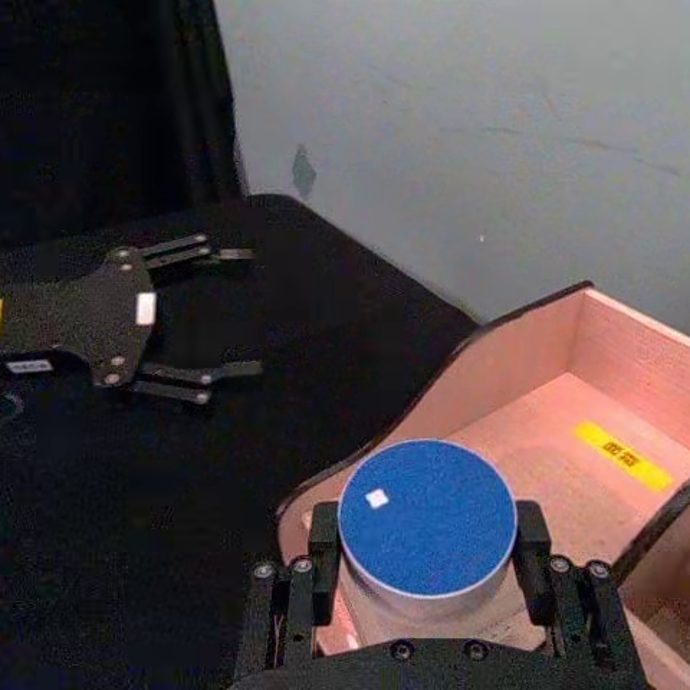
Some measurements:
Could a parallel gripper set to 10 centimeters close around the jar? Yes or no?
yes
